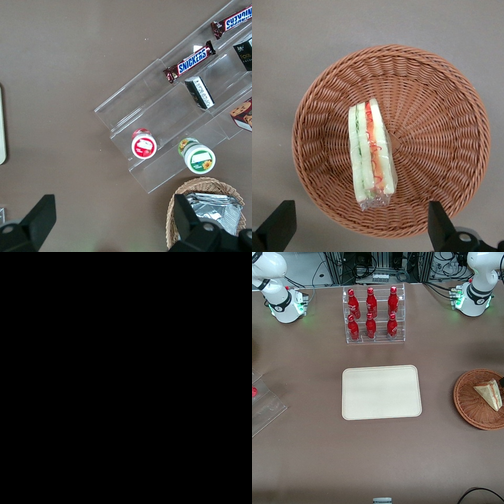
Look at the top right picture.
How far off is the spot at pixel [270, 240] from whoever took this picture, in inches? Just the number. 4.4
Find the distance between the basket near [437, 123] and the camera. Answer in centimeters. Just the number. 36.1
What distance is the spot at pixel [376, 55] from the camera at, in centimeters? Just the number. 31.2
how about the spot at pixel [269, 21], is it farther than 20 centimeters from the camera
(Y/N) Y
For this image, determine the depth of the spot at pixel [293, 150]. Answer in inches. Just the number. 13.3
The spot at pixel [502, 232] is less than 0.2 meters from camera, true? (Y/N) N
